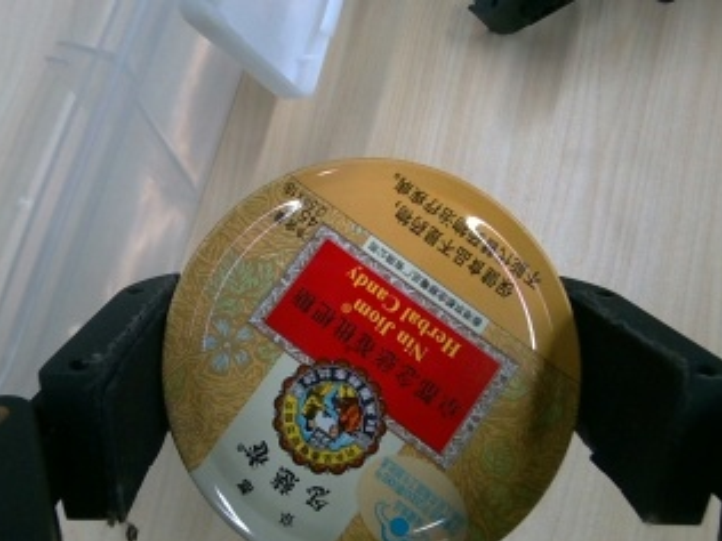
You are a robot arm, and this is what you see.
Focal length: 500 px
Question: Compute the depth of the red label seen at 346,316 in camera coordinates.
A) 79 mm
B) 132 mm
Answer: A)

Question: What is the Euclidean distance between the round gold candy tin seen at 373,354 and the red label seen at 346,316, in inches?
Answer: 0.3 in

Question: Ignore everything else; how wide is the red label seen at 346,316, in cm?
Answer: 1.4 cm

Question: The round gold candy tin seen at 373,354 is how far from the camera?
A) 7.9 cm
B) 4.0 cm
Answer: A)

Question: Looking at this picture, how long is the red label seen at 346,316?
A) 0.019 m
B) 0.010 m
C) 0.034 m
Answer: C)

